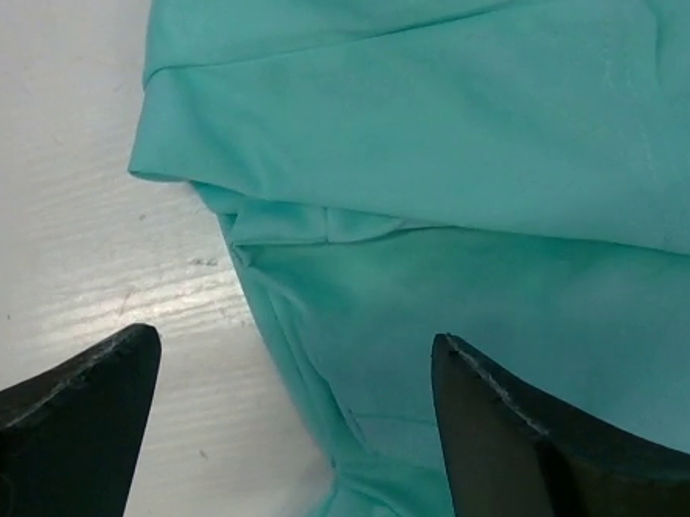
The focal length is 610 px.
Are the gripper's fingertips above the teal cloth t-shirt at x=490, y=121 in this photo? no
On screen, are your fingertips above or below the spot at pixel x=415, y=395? above
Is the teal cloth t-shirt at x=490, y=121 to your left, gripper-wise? no
